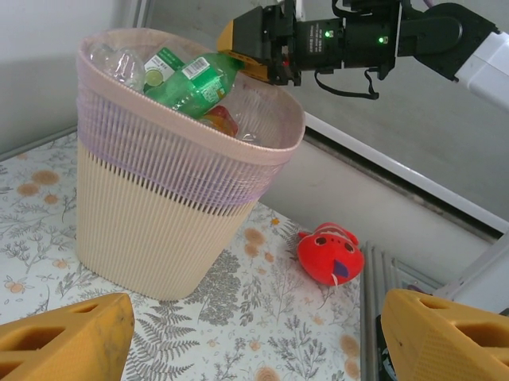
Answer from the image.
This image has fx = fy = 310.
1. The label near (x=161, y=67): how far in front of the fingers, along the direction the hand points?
about 38.0 cm
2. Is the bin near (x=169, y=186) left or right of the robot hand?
left
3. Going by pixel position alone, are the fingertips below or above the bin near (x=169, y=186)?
below
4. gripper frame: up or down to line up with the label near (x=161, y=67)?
up
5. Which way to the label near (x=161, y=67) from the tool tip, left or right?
left
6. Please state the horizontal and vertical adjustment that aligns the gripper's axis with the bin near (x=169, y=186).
left: 9.0 cm, then down: 6.3 cm
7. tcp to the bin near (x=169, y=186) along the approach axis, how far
about 22.5 cm
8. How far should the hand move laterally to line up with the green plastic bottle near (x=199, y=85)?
left: 6.6 cm
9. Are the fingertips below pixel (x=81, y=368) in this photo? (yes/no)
no
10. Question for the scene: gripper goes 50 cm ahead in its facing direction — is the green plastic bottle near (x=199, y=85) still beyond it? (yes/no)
no
